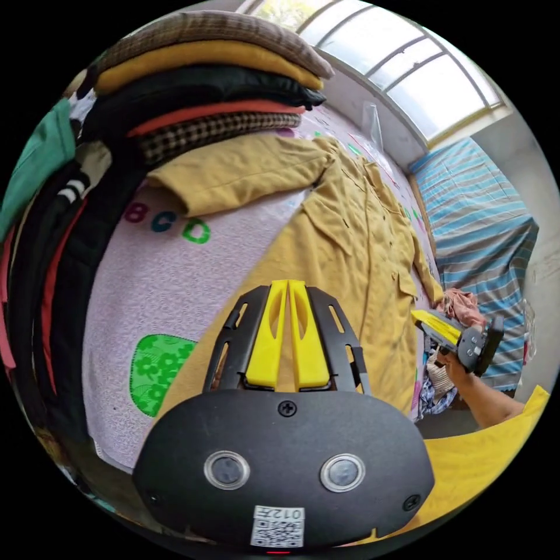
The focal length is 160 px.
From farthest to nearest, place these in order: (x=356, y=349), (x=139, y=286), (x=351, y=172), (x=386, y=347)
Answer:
(x=351, y=172)
(x=386, y=347)
(x=139, y=286)
(x=356, y=349)

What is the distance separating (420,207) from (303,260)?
168.5cm

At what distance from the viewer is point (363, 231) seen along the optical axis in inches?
15.32

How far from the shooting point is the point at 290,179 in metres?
0.304

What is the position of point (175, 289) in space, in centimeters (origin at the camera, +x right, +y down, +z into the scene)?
(-14.1, 0.6, 19.0)

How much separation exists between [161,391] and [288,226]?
1.035 feet

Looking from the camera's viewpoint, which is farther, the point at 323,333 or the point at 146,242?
the point at 146,242

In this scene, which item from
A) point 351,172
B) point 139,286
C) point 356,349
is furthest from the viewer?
point 351,172

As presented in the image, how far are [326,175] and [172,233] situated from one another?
36.6 centimetres

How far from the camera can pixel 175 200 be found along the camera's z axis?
0.211 meters

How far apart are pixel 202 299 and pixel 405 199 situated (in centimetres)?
140.8

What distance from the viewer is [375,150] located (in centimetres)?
90.7

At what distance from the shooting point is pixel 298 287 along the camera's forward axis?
0.378 feet

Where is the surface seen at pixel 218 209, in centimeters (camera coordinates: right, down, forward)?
(-10.0, -11.8, 23.4)

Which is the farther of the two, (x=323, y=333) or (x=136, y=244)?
(x=136, y=244)

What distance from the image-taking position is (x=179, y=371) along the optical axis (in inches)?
6.46

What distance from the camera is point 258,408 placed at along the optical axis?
0.046 m

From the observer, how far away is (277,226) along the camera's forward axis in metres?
0.287

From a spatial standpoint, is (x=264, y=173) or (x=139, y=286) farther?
(x=264, y=173)

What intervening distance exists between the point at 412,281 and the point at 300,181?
476 mm

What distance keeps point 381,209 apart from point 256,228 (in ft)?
1.657

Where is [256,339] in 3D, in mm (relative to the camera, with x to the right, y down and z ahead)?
(-12, 27, 78)

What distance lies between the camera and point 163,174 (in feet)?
0.530
